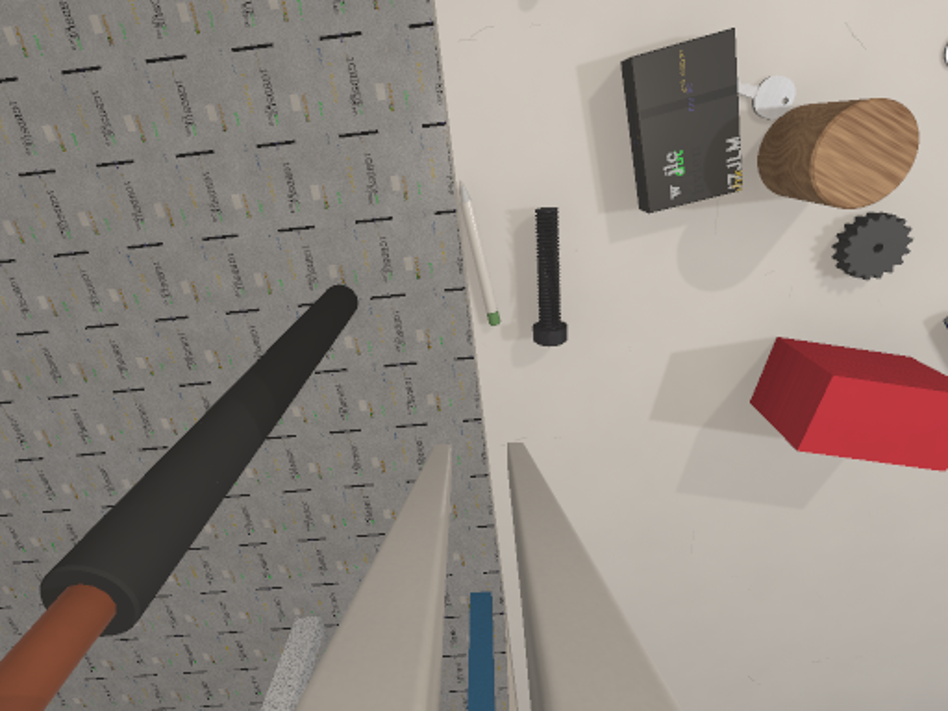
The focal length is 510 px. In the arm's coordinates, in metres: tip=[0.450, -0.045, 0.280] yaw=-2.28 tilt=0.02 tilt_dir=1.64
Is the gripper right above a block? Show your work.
Block: at (856, 404)
Spot straight below the gripper: (480, 242)
Gap right in the picture: about 0.239 m
Gap up in the picture: about -0.096 m
Picture right, in the arm's axes = (cos(yaw), sin(yaw)) = (cos(-2.28), sin(-2.28)) = (-0.651, -0.759)
Picture up, in the arm's axes = (-sin(yaw), cos(yaw)) = (0.759, -0.651)
Move = gap right * picture right + gap up * picture up = 0.239 * (-0.651, -0.759) + (-0.096) * (0.759, -0.651) = (-0.228, -0.119) m
Target = tip + move = (0.450, -0.045) + (-0.228, -0.119) = (0.222, -0.164) m
Distance to move = sqrt((-0.228)^2 + (-0.119)^2) = 0.257 m
Lined up (within 0.02 m)? 0.257 >= 0.02, so no
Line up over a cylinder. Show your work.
Cylinder: at (839, 152)
Spot straight below the gripper: (480, 242)
Gap right in the picture: about 0.193 m
Gap up in the picture: about 0.054 m
Picture right, in the arm's axes = (cos(yaw), sin(yaw)) = (cos(-2.28), sin(-2.28)) = (-0.651, -0.759)
Picture up, in the arm's axes = (-sin(yaw), cos(yaw)) = (0.759, -0.651)
Move = gap right * picture right + gap up * picture up = 0.193 * (-0.651, -0.759) + 0.054 * (0.759, -0.651) = (-0.085, -0.182) m
Target = tip + move = (0.450, -0.045) + (-0.085, -0.182) = (0.365, -0.227) m
Distance to move = sqrt((-0.085)^2 + (-0.182)^2) = 0.201 m
Lined up before the move (within 0.02 m)? 0.201 >= 0.02, so no
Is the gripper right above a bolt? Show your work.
Bolt: at (548, 280)
Spot straight below the gripper: (480, 242)
Gap right in the picture: about 0.046 m
Gap up in the picture: about -0.024 m
Picture right, in the arm's axes = (cos(yaw), sin(yaw)) = (cos(-2.28), sin(-2.28)) = (-0.651, -0.759)
Picture up, in the arm's axes = (-sin(yaw), cos(yaw)) = (0.759, -0.651)
Move = gap right * picture right + gap up * picture up = 0.046 * (-0.651, -0.759) + (-0.024) * (0.759, -0.651) = (-0.048, -0.019) m
Target = tip + move = (0.450, -0.045) + (-0.048, -0.019) = (0.402, -0.064) m
Distance to move = sqrt((-0.048)^2 + (-0.019)^2) = 0.052 m
Lined up (within 0.02 m)? 0.052 >= 0.02, so no
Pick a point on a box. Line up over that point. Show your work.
Box: at (684, 121)
Spot straight below the gripper: (480, 242)
Gap right in the picture: about 0.123 m
Gap up in the picture: about 0.072 m
Picture right, in the arm's axes = (cos(yaw), sin(yaw)) = (cos(-2.28), sin(-2.28)) = (-0.651, -0.759)
Picture up, in the arm's axes = (-sin(yaw), cos(yaw)) = (0.759, -0.651)
Move = gap right * picture right + gap up * picture up = 0.123 * (-0.651, -0.759) + 0.072 * (0.759, -0.651) = (-0.025, -0.140) m
Target = tip + move = (0.450, -0.045) + (-0.025, -0.140) = (0.425, -0.185) m
Distance to move = sqrt((-0.025)^2 + (-0.140)^2) = 0.142 m
Lined up before the move (within 0.02 m)? 0.142 >= 0.02, so no
